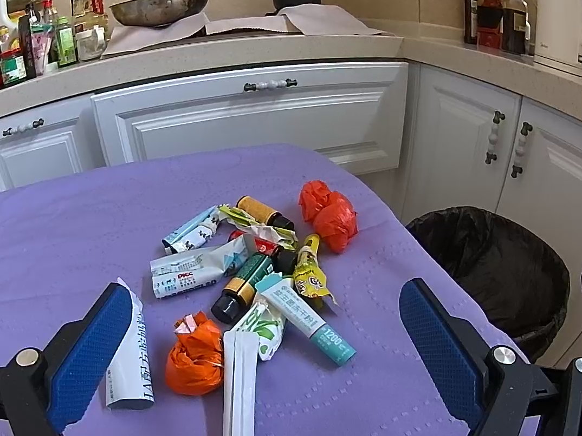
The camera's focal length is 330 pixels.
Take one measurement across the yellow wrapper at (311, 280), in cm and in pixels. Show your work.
True span ≈ 5.6 cm
Endpoints: (302, 246), (319, 309)
Span in pixels = √((319 - 302)² + (309 - 246)²) = 65 px
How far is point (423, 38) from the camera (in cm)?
79.4
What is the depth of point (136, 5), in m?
0.76
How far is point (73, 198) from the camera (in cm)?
44.1
